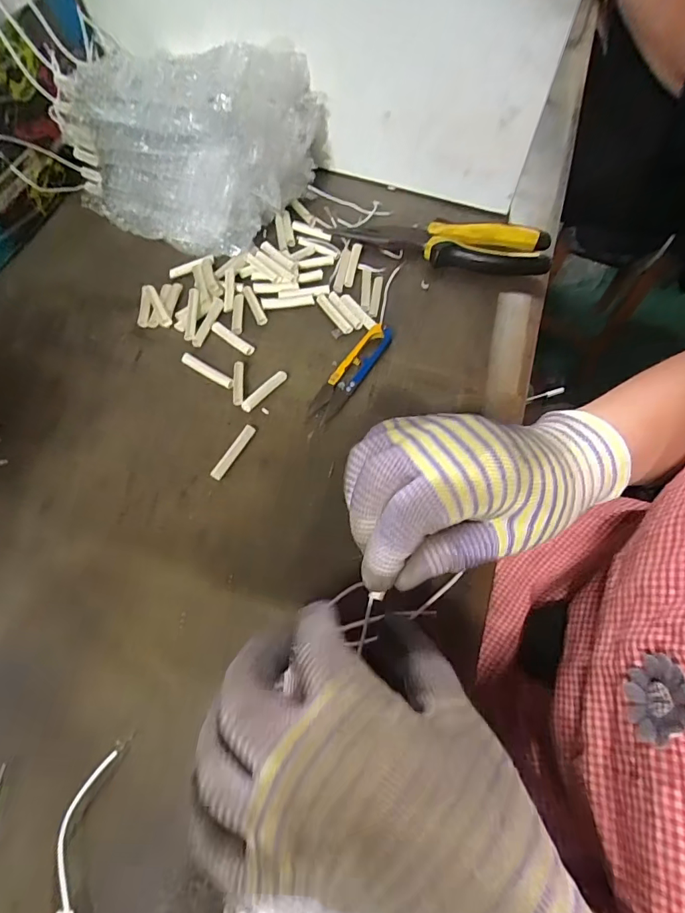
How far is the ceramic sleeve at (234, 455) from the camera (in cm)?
32.2
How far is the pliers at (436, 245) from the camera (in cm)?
40.1
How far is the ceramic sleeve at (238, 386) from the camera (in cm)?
34.7
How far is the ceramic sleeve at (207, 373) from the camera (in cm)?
35.3
